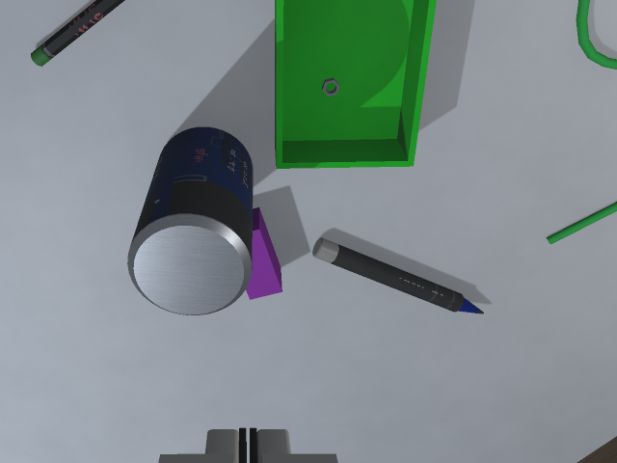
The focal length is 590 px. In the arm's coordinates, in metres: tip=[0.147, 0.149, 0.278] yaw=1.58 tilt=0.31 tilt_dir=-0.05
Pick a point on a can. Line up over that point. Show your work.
Can: at (196, 225)
Going straight down, the gripper lands at: (253, 124)
Error right in the image: about -0.028 m
Error up in the image: about -0.004 m
Image right, in the arm's axes = (cos(yaw), sin(yaw)) = (cos(1.58), sin(1.58)) = (-0.009, 1.000)
Image up, in the arm's axes = (-sin(yaw), cos(yaw)) = (-1.000, -0.009)
Move = error right * image right + error up * image up = -0.028 * (-0.009, 1.000) + (-0.004) * (-1.000, -0.009) = (0.004, -0.028) m
Goal = tip + move = (0.147, 0.149) + (0.004, -0.028) = (0.151, 0.121) m
Length of the move = sqrt(0.004^2 + (-0.028)^2) = 0.028 m
Lined up to begin with (within 0.02 m)? 0.028 >= 0.02, so no
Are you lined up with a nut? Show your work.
Nut: at (331, 92)
Going straight down, the gripper lands at: (253, 124)
Error right in the image: about 0.050 m
Error up in the image: about 0.025 m
Image right, in the arm's axes = (cos(yaw), sin(yaw)) = (cos(1.58), sin(1.58)) = (-0.009, 1.000)
Image up, in the arm's axes = (-sin(yaw), cos(yaw)) = (-1.000, -0.009)
Move = error right * image right + error up * image up = 0.050 * (-0.009, 1.000) + 0.025 * (-1.000, -0.009) = (-0.025, 0.050) m
Goal = tip + move = (0.147, 0.149) + (-0.025, 0.050) = (0.122, 0.199) m
Length of the move = sqrt((-0.025)^2 + 0.050^2) = 0.056 m
Lined up (within 0.02 m)? 0.056 >= 0.02, so no
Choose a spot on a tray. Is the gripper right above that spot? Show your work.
Tray: at (365, 74)
Going straight down, the gripper lands at: (253, 124)
Error right in the image: about 0.071 m
Error up in the image: about 0.034 m
Image right, in the arm's axes = (cos(yaw), sin(yaw)) = (cos(1.58), sin(1.58)) = (-0.009, 1.000)
Image up, in the arm's axes = (-sin(yaw), cos(yaw)) = (-1.000, -0.009)
Move = error right * image right + error up * image up = 0.071 * (-0.009, 1.000) + 0.034 * (-1.000, -0.009) = (-0.035, 0.071) m
Goal = tip + move = (0.147, 0.149) + (-0.035, 0.071) = (0.112, 0.220) m
Length of the move = sqrt((-0.035)^2 + 0.071^2) = 0.079 m
Lined up (within 0.02 m)? 0.079 >= 0.02, so no
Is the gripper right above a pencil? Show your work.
Pencil: at (73, 30)
Going straight down, the gripper lands at: (253, 124)
Error right in the image: about -0.107 m
Error up in the image: about 0.064 m
Image right, in the arm's axes = (cos(yaw), sin(yaw)) = (cos(1.58), sin(1.58)) = (-0.009, 1.000)
Image up, in the arm's axes = (-sin(yaw), cos(yaw)) = (-1.000, -0.009)
Move = error right * image right + error up * image up = -0.107 * (-0.009, 1.000) + 0.064 * (-1.000, -0.009) = (-0.063, -0.108) m
Goal = tip + move = (0.147, 0.149) + (-0.063, -0.108) = (0.084, 0.041) m
Length of the move = sqrt((-0.063)^2 + (-0.108)^2) = 0.125 m
Lined up (within 0.02 m)? 0.125 >= 0.02, so no
